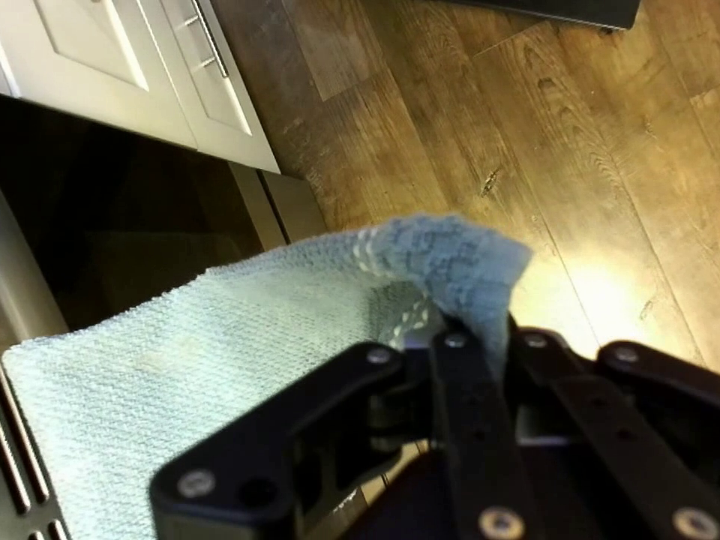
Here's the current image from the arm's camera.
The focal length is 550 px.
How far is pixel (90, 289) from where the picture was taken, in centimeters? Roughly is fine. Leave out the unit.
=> 47
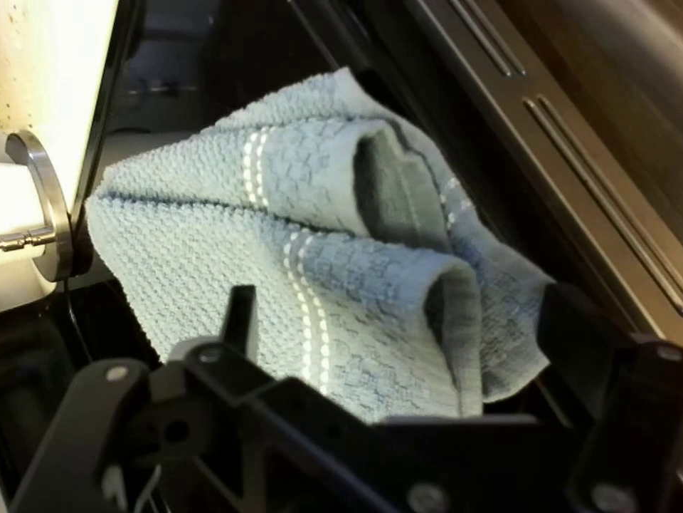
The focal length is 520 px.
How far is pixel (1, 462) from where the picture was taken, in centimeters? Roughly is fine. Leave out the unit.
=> 49
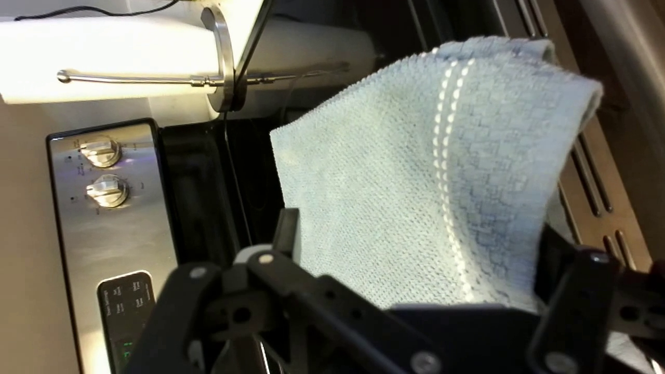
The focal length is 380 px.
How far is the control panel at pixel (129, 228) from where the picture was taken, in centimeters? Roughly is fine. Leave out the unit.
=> 60
